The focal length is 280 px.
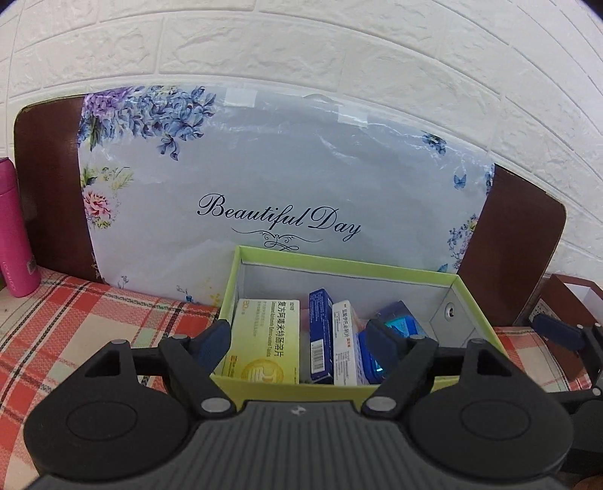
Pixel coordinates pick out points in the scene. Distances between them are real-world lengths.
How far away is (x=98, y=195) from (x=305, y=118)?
0.806 ft

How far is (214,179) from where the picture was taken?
0.866 feet

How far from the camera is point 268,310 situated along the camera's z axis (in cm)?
28.1

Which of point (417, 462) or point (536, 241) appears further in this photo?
point (536, 241)

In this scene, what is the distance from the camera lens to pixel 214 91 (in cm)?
22.5

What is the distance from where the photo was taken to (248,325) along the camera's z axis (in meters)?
0.263

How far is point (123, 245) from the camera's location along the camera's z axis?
298 millimetres

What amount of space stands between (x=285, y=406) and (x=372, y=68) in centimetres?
29.4

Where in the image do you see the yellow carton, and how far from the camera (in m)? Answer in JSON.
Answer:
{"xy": [264, 339], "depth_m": 0.250}

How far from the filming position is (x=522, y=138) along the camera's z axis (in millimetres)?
258

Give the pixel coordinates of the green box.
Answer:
(339,385)

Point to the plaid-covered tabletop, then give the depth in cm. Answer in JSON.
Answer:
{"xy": [75, 320], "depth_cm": 25.5}

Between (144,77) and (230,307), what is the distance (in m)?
0.260

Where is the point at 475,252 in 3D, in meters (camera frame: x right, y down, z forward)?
(0.235, -0.004, 0.319)

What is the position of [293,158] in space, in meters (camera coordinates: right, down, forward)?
(-0.004, -0.092, 0.257)

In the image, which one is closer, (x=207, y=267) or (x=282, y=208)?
(x=282, y=208)

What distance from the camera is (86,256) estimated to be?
0.305 m

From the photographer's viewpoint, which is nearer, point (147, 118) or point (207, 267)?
point (147, 118)

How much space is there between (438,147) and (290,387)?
26.5 centimetres

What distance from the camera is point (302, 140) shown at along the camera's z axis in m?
0.249
